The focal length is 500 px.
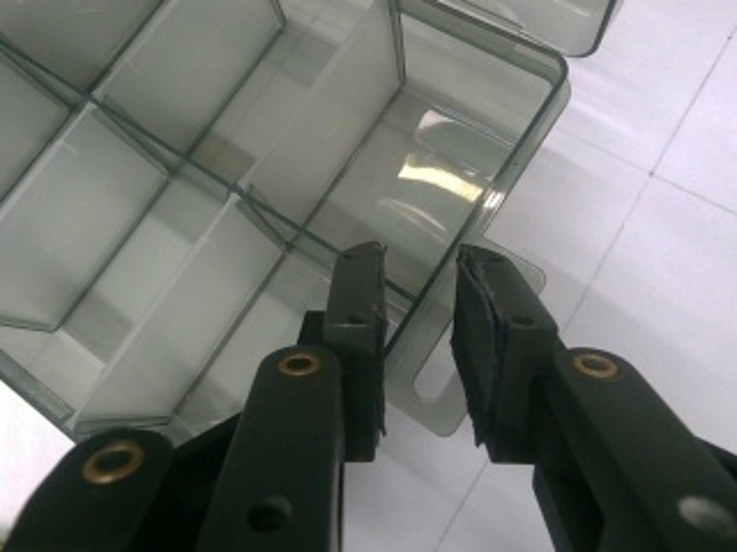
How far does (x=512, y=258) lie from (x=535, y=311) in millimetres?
69

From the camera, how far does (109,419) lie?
0.383 feet

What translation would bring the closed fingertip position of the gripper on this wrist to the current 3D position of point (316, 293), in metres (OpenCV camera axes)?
(-0.026, -0.001, 0.036)

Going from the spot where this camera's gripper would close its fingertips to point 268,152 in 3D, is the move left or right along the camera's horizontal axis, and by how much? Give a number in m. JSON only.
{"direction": "left", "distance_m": 0.034}

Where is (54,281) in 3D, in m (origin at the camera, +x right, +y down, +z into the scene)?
(-0.091, 0.002, 0.146)

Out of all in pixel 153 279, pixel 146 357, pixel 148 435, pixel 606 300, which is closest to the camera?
pixel 148 435

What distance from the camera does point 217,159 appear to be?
164 millimetres

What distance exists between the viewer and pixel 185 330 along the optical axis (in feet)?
0.412

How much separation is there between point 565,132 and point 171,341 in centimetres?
12.7

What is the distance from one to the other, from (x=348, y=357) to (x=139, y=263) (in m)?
0.110

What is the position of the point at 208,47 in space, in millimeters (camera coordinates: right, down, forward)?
(-47, -68, 149)

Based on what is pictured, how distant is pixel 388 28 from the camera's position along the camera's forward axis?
132mm

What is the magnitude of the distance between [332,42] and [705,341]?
0.146 meters

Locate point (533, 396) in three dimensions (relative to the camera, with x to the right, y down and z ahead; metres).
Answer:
(0.025, 0.018, 0.075)

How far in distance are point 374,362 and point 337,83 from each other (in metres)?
0.079

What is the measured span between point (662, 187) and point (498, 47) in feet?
0.222

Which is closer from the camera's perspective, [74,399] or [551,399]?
[551,399]

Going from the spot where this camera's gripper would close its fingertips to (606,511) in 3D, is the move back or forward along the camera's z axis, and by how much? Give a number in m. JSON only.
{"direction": "back", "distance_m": 0.060}

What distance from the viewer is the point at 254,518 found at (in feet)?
0.161

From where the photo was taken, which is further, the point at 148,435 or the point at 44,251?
the point at 44,251

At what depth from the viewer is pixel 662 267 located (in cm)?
13.7

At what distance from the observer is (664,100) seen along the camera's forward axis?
0.149 m

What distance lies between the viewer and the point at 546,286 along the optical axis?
14.1 centimetres

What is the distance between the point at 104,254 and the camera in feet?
0.518

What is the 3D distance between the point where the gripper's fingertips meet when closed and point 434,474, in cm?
5.1

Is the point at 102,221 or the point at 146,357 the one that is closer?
the point at 146,357

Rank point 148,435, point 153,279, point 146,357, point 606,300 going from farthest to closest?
1. point 153,279
2. point 606,300
3. point 146,357
4. point 148,435
